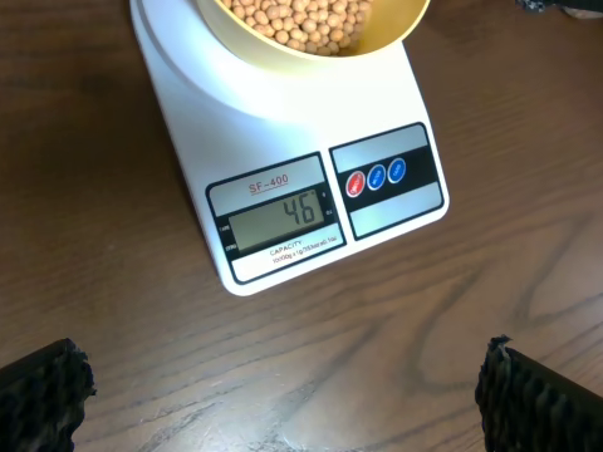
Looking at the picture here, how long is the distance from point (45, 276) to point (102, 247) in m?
0.03

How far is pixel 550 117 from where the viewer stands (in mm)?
317

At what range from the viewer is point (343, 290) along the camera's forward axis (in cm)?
24.8

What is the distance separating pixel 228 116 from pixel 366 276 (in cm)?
12.6

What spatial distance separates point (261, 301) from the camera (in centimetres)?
23.2

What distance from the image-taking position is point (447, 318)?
27.0 cm

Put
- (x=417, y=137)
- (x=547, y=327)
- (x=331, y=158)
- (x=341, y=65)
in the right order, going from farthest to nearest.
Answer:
(x=547, y=327) > (x=417, y=137) > (x=331, y=158) > (x=341, y=65)

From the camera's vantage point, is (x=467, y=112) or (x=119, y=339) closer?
(x=119, y=339)

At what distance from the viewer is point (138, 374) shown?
207mm

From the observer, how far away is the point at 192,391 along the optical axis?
21.5 centimetres

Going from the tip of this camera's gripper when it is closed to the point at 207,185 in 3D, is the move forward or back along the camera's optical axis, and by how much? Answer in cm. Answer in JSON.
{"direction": "forward", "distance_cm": 11.2}

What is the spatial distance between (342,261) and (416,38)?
6.51 inches

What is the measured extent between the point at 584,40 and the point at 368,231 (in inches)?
10.46

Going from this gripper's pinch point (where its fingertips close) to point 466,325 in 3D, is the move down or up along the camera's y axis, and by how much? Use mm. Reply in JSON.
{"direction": "down", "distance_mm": 33}

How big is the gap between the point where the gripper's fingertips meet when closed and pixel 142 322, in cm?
14.1

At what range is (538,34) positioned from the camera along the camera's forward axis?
32.3 centimetres

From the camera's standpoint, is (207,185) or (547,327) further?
(547,327)

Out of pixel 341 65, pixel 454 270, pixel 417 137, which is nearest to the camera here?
pixel 341 65

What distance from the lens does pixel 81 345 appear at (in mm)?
200

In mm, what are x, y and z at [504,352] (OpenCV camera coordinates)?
(43, 27, 88)

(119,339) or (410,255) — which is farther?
(410,255)

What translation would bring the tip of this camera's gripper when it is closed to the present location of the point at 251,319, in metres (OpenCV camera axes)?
(-0.024, 0.019, 0.134)

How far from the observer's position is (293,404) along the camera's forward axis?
0.23 meters

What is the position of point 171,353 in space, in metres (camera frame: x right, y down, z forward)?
(-0.069, 0.068, 0.213)

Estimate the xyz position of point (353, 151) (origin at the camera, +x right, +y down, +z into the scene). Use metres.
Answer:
(0.030, -0.043, 0.236)

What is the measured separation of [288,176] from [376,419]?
0.15 meters
